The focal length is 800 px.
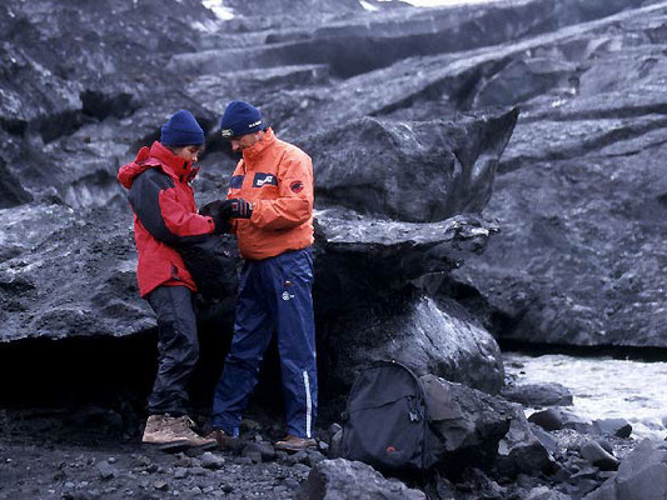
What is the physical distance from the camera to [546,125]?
1684cm

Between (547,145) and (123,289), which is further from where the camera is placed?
(547,145)

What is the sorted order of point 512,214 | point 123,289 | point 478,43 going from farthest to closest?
point 478,43 > point 512,214 > point 123,289

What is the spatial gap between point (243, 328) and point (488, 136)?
542cm

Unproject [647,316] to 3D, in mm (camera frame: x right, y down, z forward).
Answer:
(4345, 926, 11102)

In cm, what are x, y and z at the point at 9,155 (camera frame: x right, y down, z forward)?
(-493, -144, 1215)

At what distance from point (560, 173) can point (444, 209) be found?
5849 mm

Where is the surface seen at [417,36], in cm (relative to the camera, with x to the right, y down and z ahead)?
(272, -691, 2595)

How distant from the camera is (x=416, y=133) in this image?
30.3 ft

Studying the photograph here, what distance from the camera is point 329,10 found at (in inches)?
1530

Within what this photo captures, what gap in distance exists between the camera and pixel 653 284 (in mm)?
11674

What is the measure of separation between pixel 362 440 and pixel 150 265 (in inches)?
73.8

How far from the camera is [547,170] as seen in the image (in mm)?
14545

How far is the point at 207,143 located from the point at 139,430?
1186cm

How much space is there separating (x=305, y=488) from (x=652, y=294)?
28.3 feet

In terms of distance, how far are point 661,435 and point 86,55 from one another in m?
17.6

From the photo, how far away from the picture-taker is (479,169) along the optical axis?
1017cm

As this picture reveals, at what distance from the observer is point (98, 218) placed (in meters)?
8.22

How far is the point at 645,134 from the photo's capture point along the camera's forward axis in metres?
15.2

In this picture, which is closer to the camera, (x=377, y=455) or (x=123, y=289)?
(x=377, y=455)

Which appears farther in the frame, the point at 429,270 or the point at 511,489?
the point at 429,270

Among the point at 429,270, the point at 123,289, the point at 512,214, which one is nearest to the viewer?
the point at 123,289

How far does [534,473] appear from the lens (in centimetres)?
550
